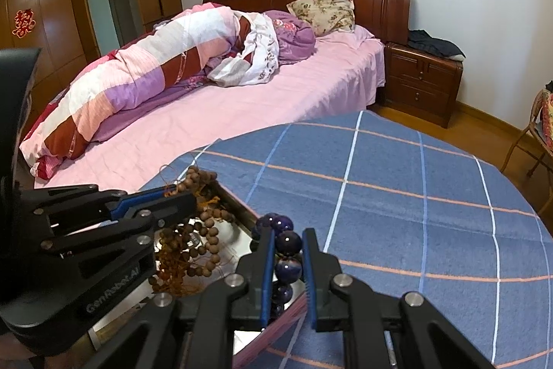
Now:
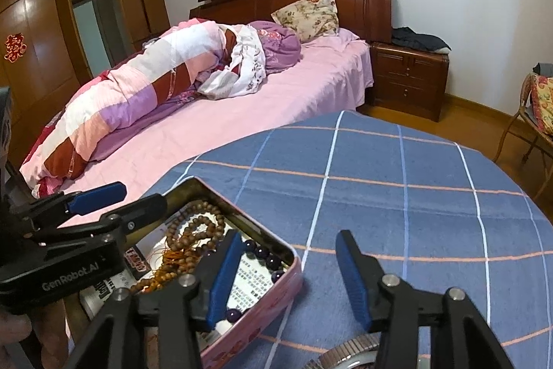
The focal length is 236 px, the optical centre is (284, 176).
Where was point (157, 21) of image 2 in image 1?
[170, 7]
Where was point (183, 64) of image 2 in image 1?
[195, 49]
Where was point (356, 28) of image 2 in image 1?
[372, 27]
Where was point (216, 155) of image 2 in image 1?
[228, 148]
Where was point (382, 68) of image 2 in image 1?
[396, 69]
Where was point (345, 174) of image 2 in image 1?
[365, 180]
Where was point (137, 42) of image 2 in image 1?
[149, 24]
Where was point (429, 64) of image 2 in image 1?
[443, 70]
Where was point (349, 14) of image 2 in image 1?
[367, 12]
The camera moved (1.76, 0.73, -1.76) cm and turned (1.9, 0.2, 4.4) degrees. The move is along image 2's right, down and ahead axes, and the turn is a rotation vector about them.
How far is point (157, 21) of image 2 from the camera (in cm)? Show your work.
In image 1: (170, 7)
Lens distortion: too large to triangulate
Depth ~ 217.8 cm
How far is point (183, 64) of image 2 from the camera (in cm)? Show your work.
In image 1: (195, 49)
Lens distortion: too large to triangulate
Depth ~ 76.0 cm
